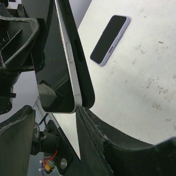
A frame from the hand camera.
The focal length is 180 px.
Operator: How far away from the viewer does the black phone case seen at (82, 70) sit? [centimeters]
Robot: 14.8 centimeters
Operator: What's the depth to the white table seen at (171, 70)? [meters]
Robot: 0.367 meters
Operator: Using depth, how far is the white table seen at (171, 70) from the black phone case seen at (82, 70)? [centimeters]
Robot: 27.4 centimeters
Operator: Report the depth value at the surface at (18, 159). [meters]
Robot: 0.087 meters
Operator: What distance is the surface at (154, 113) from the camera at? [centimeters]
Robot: 36.5 centimeters
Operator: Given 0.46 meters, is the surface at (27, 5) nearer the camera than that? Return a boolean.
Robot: True
